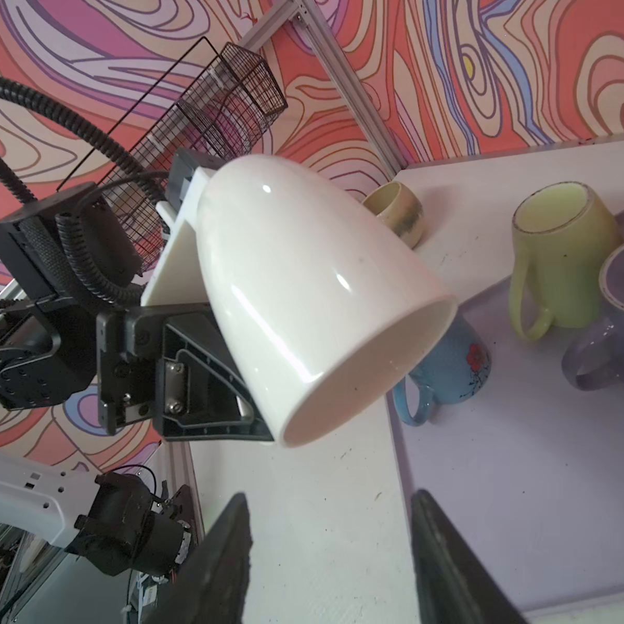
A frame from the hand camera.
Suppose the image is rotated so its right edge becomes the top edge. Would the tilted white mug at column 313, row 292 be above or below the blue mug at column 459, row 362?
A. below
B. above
A.
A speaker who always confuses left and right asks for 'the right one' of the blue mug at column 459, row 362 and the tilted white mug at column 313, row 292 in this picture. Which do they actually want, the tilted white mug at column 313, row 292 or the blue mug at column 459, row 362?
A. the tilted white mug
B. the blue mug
A.
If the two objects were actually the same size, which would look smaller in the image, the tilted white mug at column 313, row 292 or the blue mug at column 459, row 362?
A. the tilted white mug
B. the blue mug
B.
